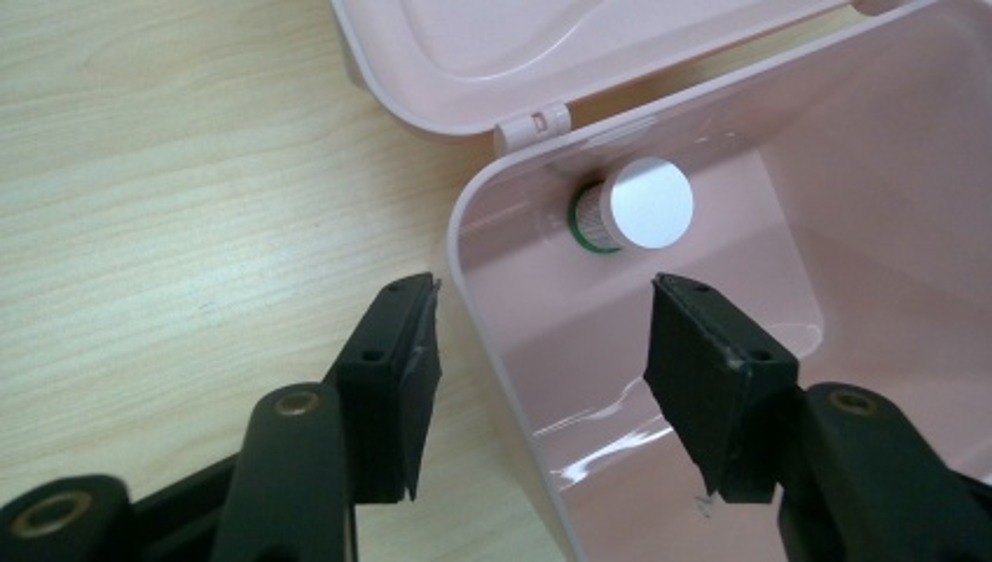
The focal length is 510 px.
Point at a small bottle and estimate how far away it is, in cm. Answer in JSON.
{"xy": [632, 211], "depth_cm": 21.9}
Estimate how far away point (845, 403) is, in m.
0.066
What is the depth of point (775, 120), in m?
0.280
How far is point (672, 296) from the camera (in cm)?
9.3
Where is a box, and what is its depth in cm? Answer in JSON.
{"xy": [829, 146], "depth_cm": 25.8}
